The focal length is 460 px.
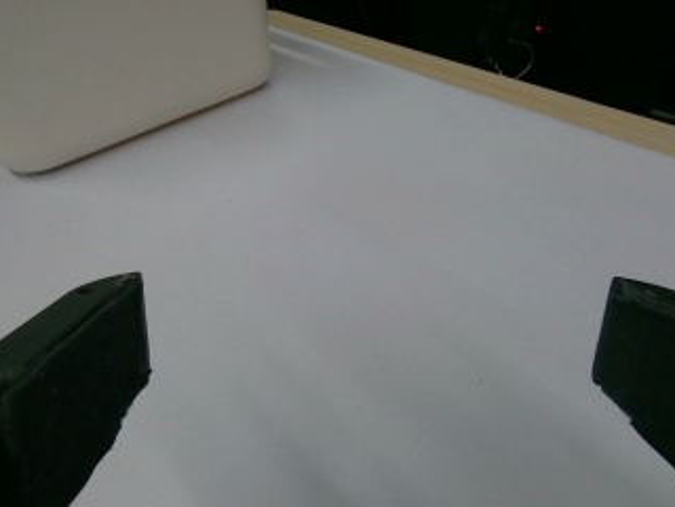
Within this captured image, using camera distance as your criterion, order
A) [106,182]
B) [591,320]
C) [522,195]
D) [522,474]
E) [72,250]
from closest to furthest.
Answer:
[522,474], [591,320], [72,250], [522,195], [106,182]

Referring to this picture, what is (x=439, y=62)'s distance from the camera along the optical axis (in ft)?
1.68

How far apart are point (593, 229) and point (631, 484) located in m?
0.15

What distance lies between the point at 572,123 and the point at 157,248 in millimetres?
344

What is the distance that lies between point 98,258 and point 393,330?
17.2 cm

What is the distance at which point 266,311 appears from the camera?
22.4cm

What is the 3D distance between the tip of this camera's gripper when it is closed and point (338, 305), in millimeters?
114

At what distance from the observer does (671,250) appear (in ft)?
0.82

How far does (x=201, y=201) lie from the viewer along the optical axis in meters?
0.30

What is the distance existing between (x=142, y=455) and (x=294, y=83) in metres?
0.35

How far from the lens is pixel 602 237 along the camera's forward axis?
258 mm

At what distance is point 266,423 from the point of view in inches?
7.15

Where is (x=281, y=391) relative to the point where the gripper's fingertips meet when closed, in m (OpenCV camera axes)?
(-0.029, 0.050, 0.079)

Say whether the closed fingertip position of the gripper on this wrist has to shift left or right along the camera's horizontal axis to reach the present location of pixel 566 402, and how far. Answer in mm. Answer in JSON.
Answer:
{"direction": "right", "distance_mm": 85}

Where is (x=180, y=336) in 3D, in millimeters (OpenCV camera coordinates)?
(-75, 40, 215)

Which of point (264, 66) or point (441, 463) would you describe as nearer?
point (441, 463)

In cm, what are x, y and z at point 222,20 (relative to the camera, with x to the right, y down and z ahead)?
(-9.1, -18.3, 35.6)

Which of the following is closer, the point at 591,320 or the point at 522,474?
the point at 522,474

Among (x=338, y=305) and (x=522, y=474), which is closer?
(x=522, y=474)

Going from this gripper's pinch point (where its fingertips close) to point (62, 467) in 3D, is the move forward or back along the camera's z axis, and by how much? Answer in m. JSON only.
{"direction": "back", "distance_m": 0.050}

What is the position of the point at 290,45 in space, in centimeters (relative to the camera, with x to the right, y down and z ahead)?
(-5.2, -22.7, 49.8)

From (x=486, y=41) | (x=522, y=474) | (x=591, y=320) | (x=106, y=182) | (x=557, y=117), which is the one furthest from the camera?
(x=486, y=41)

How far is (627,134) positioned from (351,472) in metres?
0.35

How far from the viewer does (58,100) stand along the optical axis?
303 mm

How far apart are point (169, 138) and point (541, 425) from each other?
1.056ft

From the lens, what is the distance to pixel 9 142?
0.983 feet

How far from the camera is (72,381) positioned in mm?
65
